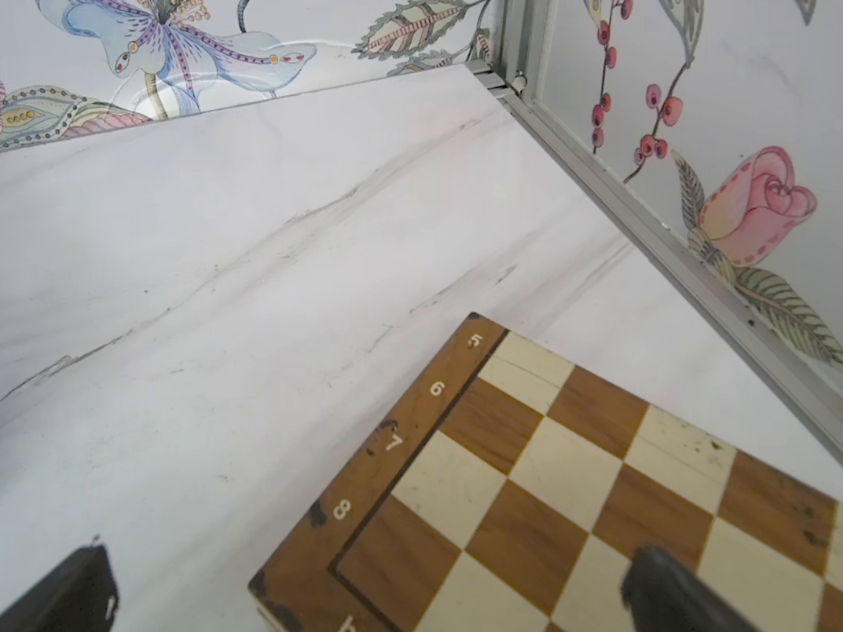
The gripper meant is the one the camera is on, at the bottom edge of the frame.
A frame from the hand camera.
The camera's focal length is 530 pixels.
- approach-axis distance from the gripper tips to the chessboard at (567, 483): 5.5 centimetres.
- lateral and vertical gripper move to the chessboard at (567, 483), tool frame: 6.0 centimetres to the right / 3.4 centimetres down.
